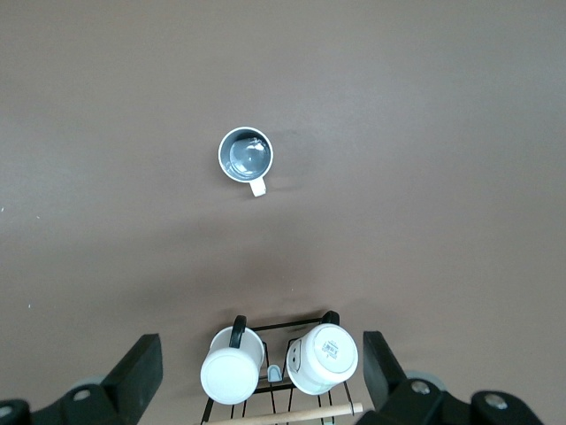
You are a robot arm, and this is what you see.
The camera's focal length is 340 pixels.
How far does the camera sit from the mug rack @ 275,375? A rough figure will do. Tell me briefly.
The camera is 52 centimeters from the mug rack @ 275,375.

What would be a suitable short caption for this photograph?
Mugs and wire rack from above

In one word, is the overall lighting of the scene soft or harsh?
Soft

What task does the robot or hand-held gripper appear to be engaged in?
Placing mugs on a rack

